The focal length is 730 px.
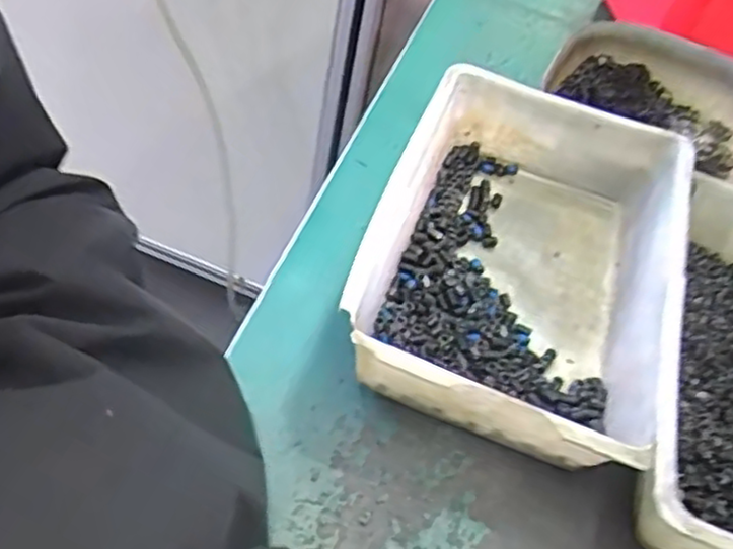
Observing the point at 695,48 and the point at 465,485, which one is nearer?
the point at 465,485

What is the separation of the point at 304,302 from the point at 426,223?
3.04 inches

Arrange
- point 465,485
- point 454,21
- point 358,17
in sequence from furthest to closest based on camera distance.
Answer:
point 358,17 > point 454,21 > point 465,485

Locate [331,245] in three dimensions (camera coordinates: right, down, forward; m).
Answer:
(-0.019, -0.016, 0.394)

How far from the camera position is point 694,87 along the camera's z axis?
1.631 feet

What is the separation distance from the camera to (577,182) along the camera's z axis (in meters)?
0.427

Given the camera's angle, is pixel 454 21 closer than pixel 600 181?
No

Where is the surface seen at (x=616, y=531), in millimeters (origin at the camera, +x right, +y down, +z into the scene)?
(107, 110, 310)

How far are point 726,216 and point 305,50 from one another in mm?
506

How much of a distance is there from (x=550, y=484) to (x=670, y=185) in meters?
0.174

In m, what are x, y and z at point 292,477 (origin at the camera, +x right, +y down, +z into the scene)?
(-0.031, 0.086, 0.306)

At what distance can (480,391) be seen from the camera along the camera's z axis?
0.947 ft

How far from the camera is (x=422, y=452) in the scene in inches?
12.70

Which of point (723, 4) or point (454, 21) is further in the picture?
point (454, 21)

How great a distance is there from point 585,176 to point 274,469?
247 mm

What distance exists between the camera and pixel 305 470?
30.9 cm

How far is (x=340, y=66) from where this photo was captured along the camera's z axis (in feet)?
2.524

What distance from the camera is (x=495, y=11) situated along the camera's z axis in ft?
1.792

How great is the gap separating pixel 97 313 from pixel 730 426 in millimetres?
277

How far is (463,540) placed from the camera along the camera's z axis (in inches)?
11.80

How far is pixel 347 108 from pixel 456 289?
48.8 cm

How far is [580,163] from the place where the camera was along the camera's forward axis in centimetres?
42.0

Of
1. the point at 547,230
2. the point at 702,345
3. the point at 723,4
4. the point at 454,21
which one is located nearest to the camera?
the point at 702,345
